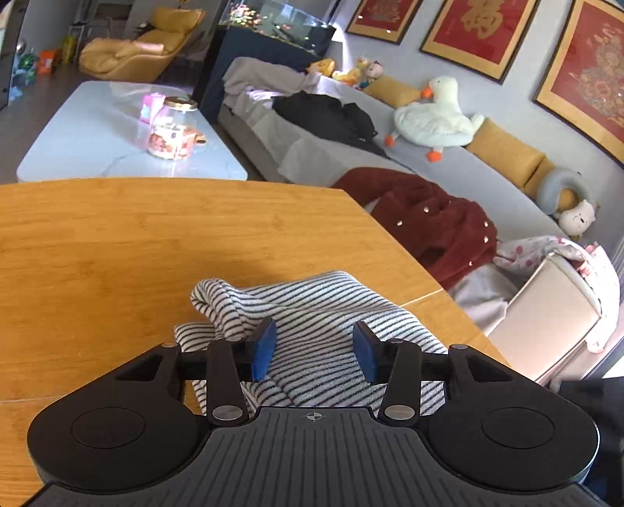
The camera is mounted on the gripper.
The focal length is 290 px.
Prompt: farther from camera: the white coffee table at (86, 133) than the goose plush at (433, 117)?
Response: no

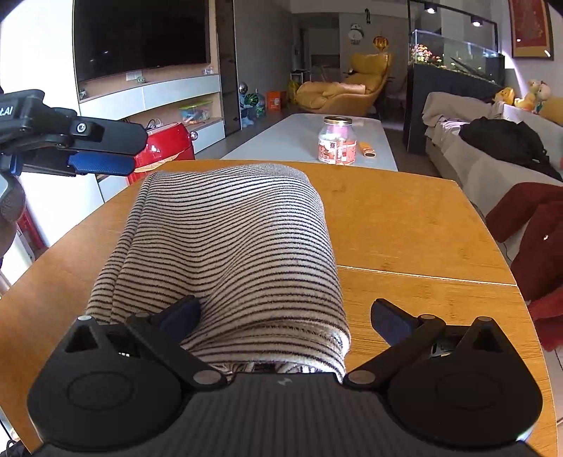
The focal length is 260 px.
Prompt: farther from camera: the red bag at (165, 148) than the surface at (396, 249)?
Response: yes

